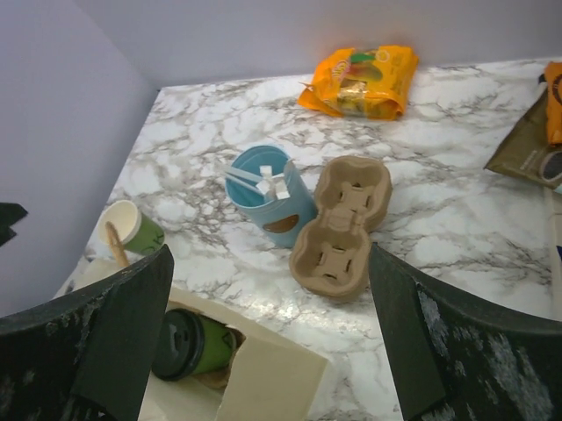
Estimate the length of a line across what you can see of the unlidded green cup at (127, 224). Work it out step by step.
Real size ≈ 11.9 cm
Edge pixels: (101, 217), (164, 236)
Apparent size = √((164 - 101)² + (236 - 217)²) = 66 px
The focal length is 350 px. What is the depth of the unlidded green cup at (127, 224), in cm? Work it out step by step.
Depth = focal length · real size / apparent size = 350 · 11.9 / 66 = 63.1 cm
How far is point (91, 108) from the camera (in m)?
0.80
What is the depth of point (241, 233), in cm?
64.7
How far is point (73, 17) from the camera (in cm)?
74.7
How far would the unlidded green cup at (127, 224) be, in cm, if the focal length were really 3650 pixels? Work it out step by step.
Depth = focal length · real size / apparent size = 3650 · 11.9 / 66 = 658.1 cm
